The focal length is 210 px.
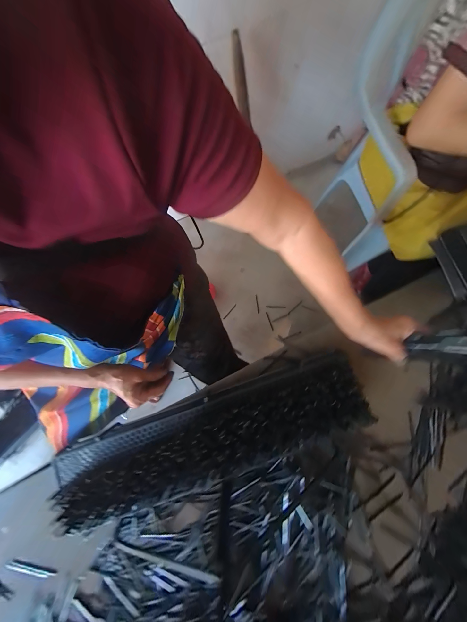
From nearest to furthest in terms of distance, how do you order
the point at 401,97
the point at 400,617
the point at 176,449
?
the point at 176,449 → the point at 400,617 → the point at 401,97

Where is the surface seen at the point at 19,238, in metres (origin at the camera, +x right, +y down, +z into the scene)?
(-0.144, -0.049, 0.138)

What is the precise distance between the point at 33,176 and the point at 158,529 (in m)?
0.64

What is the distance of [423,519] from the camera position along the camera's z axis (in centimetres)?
44.1

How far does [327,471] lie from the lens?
45.4 centimetres

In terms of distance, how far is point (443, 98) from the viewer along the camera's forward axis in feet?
1.32

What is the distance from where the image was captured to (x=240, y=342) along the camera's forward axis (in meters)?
1.01

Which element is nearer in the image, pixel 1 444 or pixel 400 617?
pixel 400 617

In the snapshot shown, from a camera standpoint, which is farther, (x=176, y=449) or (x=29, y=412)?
(x=29, y=412)

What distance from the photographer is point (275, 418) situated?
373mm

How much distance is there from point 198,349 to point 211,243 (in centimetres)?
77.6

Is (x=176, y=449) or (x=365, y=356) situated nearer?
(x=176, y=449)

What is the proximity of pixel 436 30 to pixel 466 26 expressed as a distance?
101 millimetres

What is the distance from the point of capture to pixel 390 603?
1.360 ft

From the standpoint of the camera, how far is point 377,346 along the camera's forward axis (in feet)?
1.17

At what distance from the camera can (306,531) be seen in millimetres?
437

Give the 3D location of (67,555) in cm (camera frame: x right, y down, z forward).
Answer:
(-35.8, 52.9, 44.4)

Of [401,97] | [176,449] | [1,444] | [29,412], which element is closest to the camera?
[176,449]

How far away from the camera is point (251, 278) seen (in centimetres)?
112.1

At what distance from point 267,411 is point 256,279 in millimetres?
827

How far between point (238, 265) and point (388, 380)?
2.719 ft

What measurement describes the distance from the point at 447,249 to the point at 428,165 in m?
0.24

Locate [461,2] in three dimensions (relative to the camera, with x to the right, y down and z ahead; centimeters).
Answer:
(44.4, -60.3, 40.1)
